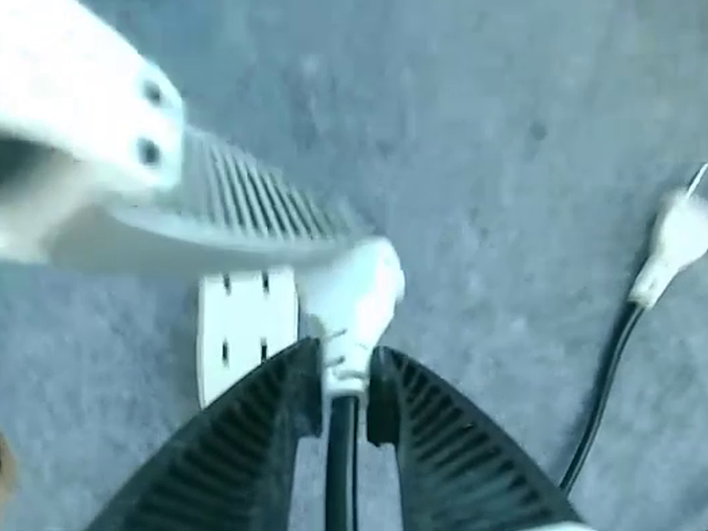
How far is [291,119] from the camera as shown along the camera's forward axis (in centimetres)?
22.0

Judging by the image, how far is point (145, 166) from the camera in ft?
0.345

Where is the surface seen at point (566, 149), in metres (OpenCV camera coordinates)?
(0.078, -0.043, 0.218)

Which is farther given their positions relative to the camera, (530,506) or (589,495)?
(589,495)

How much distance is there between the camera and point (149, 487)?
0.288ft

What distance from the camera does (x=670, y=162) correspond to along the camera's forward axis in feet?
0.715

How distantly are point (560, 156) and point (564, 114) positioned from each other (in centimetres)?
1.7

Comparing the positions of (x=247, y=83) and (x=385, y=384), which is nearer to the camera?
(x=385, y=384)

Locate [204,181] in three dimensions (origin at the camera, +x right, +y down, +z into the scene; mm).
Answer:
(-29, -16, 119)

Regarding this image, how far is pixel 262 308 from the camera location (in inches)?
7.47

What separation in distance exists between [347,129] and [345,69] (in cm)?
2.3

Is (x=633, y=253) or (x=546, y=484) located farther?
(x=633, y=253)

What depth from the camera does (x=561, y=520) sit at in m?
0.080

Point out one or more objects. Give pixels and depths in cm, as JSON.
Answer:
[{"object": "white outlet socket block", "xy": [247, 334], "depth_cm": 18.8}, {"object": "loose white plug", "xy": [680, 229], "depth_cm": 20.4}, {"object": "white two-prong plug", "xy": [353, 300], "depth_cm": 13.8}]

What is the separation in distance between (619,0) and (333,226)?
0.543ft

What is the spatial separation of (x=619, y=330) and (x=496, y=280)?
45 millimetres

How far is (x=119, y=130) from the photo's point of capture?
10.3 centimetres

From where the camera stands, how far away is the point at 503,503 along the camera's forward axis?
0.085 m
